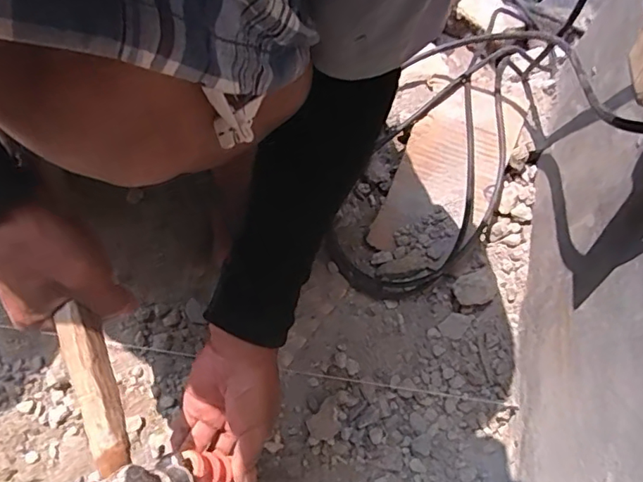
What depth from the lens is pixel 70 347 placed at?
1.232ft

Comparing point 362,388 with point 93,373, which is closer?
point 93,373

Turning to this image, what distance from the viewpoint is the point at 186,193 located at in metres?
0.636

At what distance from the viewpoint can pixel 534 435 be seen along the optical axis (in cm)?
49.0

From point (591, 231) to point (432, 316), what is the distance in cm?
21.1

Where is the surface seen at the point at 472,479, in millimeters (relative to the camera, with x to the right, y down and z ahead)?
(161, 255, 551)

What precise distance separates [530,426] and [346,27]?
40.1 cm

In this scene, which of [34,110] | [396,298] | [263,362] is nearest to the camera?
[34,110]

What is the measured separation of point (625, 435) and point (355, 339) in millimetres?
310

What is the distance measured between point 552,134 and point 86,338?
0.508 meters

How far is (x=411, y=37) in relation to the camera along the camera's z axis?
1.166 ft

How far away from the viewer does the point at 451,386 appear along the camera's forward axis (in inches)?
22.89

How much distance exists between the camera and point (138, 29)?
6.73 inches

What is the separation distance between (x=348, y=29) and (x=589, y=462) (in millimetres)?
344

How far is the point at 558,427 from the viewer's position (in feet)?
1.449

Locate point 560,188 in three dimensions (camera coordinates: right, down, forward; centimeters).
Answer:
(24.5, -5.3, 53.6)

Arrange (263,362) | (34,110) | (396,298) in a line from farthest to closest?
(396,298), (263,362), (34,110)

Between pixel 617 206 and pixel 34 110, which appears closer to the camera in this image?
pixel 34 110

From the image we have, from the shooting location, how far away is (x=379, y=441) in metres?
0.566

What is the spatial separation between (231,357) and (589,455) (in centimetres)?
28.7

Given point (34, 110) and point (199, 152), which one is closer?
point (34, 110)

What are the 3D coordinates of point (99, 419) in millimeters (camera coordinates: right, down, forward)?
(-147, 119, 355)

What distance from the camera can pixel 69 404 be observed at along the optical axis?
0.597 meters
